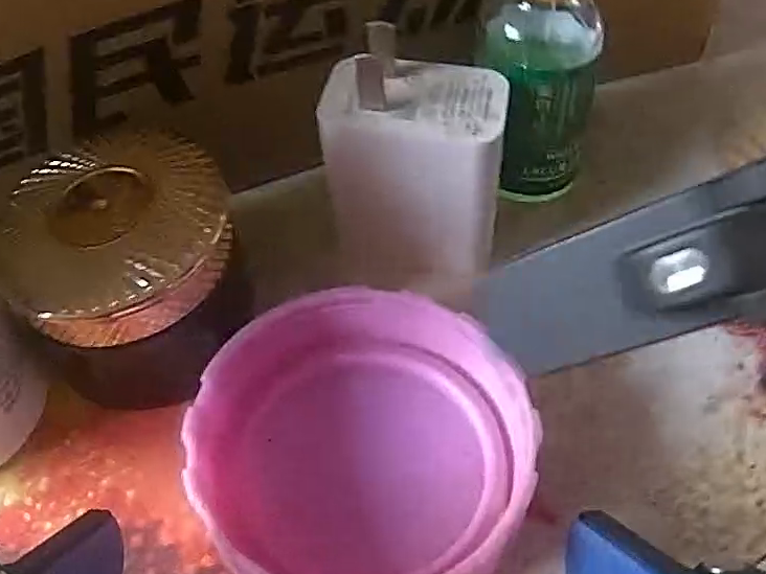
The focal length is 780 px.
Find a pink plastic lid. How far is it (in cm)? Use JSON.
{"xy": [360, 462], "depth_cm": 15.8}
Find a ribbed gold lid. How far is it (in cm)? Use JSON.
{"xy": [119, 275], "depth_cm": 16.5}
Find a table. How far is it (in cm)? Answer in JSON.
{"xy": [703, 462], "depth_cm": 17.4}
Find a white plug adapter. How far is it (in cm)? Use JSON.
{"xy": [411, 170], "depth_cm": 18.4}
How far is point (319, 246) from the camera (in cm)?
22.1
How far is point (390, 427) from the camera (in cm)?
16.1
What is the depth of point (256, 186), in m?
0.235
